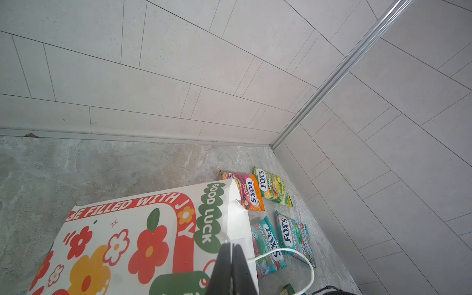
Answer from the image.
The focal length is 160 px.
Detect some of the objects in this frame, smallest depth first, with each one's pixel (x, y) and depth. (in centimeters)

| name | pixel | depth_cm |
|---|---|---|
| Fox's candy packet | [264, 240] | 51.0 |
| Fox's candy packet | [251, 199] | 57.0 |
| Fox's candy packet | [293, 234] | 58.2 |
| Fox's candy packet | [271, 186] | 66.2 |

